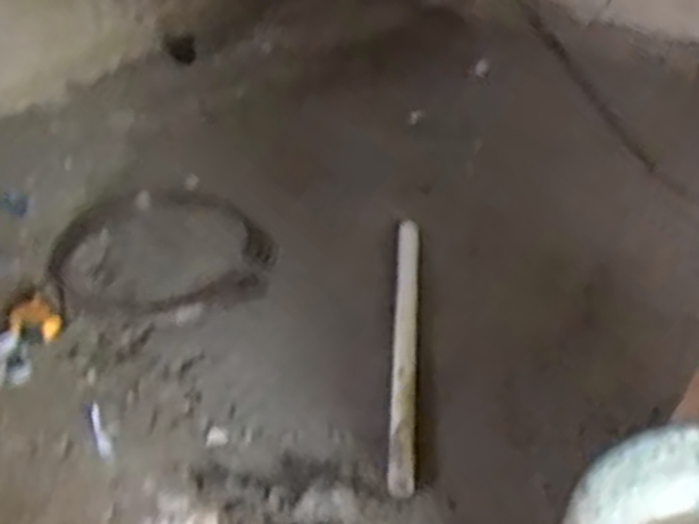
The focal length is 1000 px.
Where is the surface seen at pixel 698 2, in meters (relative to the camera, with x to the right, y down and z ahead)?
(0.589, -0.440, 1.765)

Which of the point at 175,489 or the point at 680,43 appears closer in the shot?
the point at 175,489

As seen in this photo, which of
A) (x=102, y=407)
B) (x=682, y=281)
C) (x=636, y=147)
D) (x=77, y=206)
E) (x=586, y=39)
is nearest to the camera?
(x=102, y=407)

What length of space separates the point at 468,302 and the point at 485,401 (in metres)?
0.168

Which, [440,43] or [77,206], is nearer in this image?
[77,206]

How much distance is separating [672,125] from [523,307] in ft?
1.897

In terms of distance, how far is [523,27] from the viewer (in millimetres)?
1828

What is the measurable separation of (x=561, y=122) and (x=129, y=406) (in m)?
0.895

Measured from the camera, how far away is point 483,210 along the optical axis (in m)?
1.436

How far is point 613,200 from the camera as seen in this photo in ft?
4.914

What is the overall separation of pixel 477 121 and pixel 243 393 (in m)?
0.685

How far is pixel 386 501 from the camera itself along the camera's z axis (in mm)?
1013

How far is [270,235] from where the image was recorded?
139.3 centimetres

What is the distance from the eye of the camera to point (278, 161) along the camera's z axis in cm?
161.3

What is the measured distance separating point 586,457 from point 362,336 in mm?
297

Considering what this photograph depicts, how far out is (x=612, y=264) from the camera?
126.4cm

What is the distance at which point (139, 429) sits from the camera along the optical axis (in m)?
1.095

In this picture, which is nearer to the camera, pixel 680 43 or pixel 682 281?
pixel 682 281

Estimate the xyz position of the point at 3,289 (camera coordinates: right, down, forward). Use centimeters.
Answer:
(-43.7, 3.5, 124.2)

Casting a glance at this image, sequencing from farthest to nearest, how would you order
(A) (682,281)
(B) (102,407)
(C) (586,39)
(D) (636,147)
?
(C) (586,39) > (D) (636,147) > (A) (682,281) > (B) (102,407)

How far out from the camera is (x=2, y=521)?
0.970 metres

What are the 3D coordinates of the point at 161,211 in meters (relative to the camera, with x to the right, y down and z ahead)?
(-0.271, -0.073, 1.437)

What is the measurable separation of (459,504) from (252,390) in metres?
0.274
